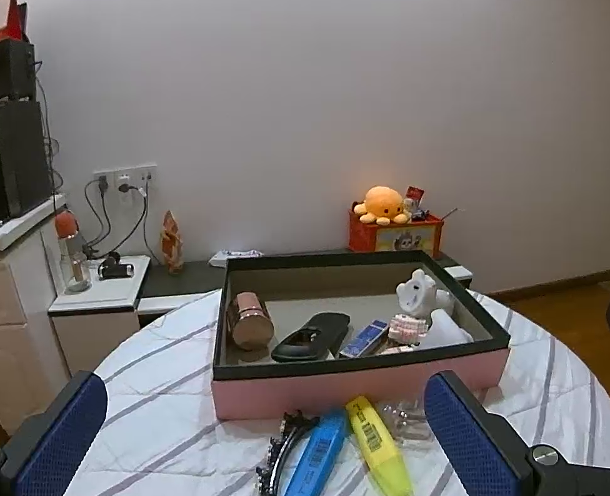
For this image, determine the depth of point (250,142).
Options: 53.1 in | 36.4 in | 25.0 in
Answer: 53.1 in
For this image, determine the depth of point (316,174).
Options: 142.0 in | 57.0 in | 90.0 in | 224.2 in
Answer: 57.0 in
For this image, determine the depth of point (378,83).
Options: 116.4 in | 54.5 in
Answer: 54.5 in
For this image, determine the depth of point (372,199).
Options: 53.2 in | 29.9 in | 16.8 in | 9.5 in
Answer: 53.2 in
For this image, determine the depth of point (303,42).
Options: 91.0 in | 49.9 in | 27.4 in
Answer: 49.9 in
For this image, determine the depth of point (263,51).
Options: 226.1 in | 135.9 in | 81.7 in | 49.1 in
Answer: 49.1 in
